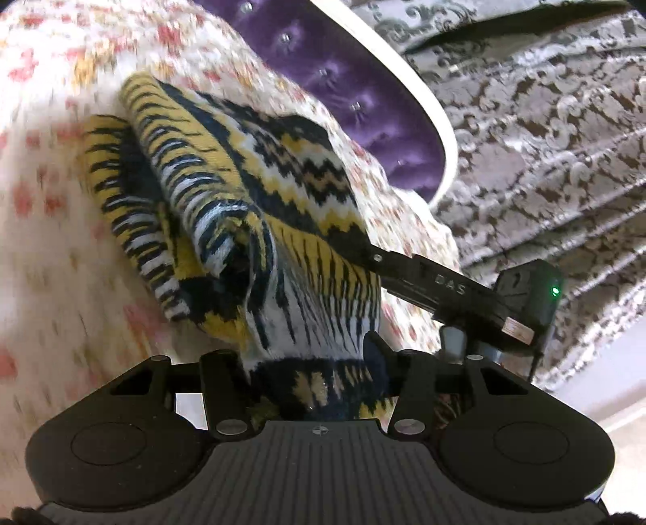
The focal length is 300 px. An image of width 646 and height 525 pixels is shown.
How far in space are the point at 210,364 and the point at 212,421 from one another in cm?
3.0

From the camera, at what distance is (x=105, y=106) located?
0.455ft

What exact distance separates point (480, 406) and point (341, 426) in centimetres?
3.6

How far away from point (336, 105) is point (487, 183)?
1.604 ft

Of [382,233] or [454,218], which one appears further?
[454,218]

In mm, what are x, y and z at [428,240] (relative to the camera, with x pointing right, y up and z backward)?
(275, 74, -721)

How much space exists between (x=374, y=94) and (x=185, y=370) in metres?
0.570

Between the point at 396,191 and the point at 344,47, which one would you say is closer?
the point at 344,47

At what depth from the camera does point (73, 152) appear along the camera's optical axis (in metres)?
0.115

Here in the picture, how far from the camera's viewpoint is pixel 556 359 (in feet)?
2.106

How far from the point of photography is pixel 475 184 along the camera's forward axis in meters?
0.737

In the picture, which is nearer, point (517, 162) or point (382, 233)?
point (382, 233)

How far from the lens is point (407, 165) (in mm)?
644

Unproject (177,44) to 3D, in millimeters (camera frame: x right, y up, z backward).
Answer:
(-148, 235, -221)

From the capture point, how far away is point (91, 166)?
12.2cm

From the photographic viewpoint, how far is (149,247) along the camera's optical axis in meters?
0.126

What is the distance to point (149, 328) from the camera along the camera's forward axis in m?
0.124
